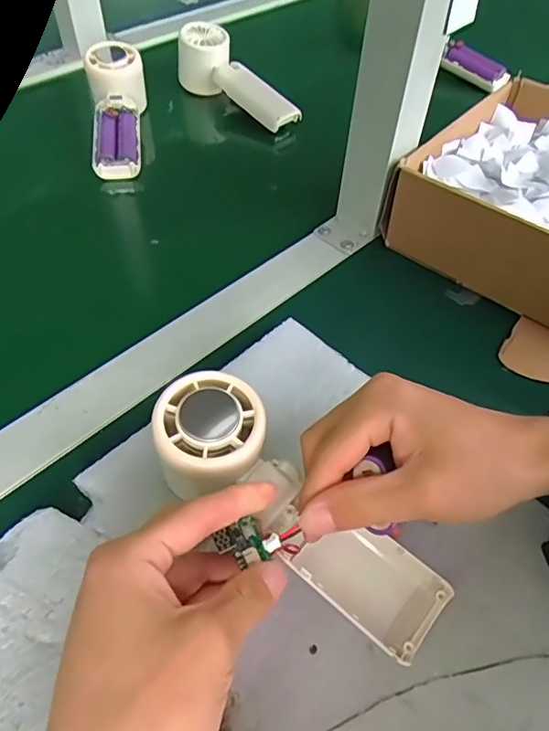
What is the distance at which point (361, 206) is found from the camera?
0.440 m

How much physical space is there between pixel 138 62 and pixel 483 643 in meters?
0.581

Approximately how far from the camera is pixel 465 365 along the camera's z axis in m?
0.368

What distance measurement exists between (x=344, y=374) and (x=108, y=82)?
399 mm

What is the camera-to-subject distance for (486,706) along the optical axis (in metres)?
0.236

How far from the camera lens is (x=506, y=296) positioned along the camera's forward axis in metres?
0.394

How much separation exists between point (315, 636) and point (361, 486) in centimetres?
8.3

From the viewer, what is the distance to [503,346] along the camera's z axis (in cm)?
38.1

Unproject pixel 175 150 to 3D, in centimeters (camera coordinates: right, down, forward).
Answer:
(-11.7, -25.3, 62.2)

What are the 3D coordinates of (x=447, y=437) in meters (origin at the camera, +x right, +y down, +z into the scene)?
(0.075, 0.031, 0.230)

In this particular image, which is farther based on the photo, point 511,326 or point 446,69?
point 446,69

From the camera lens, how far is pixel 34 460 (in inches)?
12.37

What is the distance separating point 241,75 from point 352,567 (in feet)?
1.709

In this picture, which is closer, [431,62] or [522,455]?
[522,455]

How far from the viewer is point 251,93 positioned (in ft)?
1.820

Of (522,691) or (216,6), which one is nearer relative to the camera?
(522,691)

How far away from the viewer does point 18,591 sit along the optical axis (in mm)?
259

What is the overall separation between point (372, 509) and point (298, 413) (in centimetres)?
11.2

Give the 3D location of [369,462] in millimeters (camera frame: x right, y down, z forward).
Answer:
(44, 45, 245)

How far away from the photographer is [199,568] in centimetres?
24.5

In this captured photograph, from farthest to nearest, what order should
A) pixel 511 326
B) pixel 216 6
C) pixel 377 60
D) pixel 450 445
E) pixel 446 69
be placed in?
pixel 216 6, pixel 446 69, pixel 511 326, pixel 377 60, pixel 450 445

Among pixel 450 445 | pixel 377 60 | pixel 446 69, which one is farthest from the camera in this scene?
pixel 446 69

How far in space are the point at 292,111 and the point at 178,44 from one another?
15.1 centimetres
